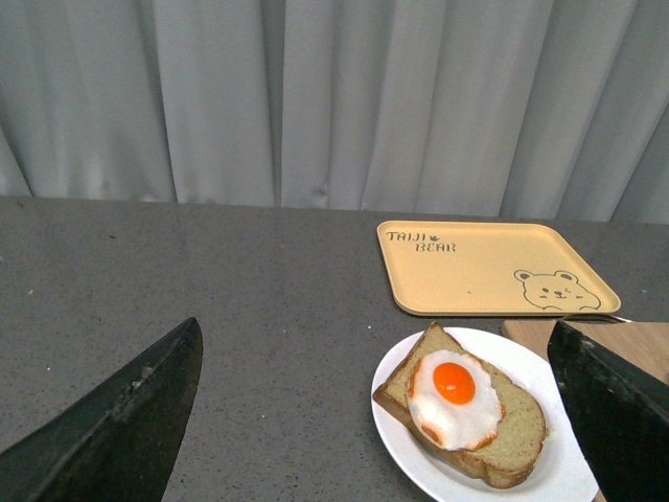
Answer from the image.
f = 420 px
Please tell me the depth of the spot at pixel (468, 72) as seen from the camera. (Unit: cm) 62.2 cm
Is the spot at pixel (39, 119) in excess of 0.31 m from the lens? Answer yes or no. yes
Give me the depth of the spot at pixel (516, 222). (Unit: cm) 74.8 cm
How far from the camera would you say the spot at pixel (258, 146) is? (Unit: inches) 27.1 in
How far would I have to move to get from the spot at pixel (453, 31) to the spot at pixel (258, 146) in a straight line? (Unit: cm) 34.0 cm
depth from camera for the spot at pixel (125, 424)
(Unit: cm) 6.8 cm
